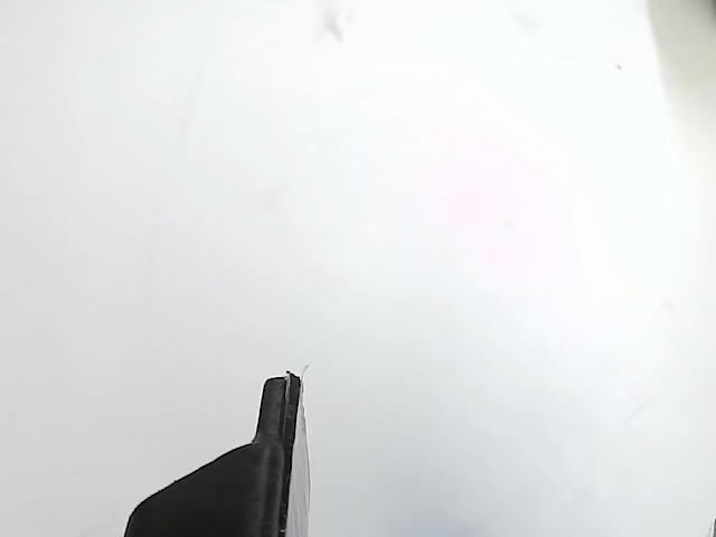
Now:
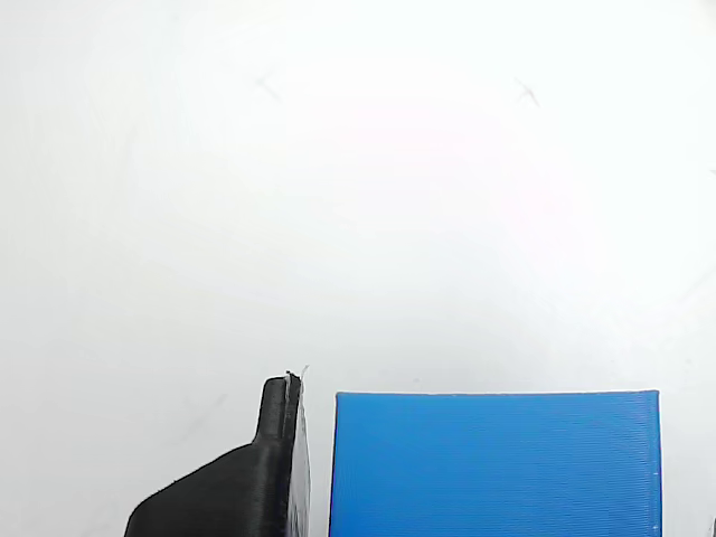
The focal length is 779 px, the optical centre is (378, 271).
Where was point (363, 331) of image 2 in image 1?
[356, 442]
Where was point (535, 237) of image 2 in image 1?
[501, 364]
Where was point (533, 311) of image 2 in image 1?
[495, 428]
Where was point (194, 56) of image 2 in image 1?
[205, 169]
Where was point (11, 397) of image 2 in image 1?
[58, 482]
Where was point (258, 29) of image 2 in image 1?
[264, 145]
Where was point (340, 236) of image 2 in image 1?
[338, 358]
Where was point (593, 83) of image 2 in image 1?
[563, 213]
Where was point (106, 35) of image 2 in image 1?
[121, 136]
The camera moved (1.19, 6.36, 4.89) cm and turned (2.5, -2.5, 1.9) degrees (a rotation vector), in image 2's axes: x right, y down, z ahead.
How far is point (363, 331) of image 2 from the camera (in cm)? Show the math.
Same point in image 1: (356, 442)
Lens distortion: small
Corrected for the turn = (356, 442) rotated by (-2.5, 2.5, -1.9) degrees = (396, 478)
Shift in y = 478 − 331 = 147 px
Pixels from centre = 478 − 271 = 207 px
Depth = (focal length × move down − pixels from centre × move ahead) / shift = (779 × 6.36 − 207 × 4.89) / 147 = (4954.44 − 1012.23) / 147 = 3942.21 / 147 = 26.8 cm
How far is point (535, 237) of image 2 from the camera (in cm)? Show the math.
Same point in image 1: (501, 364)
Lens distortion: small
Corrected for the turn = (501, 364) rotated by (-2.5, 2.5, -1.9) degrees = (541, 395)
Shift in y = 395 − 237 = 158 px
Pixels from centre = 395 − 271 = 124 px
Depth = (focal length × move down − pixels from centre × move ahead) / shift = (779 × 6.36 − 124 × 4.89) / 158 = (4954.44 − 606.36) / 158 = 4348.08 / 158 = 27.5 cm
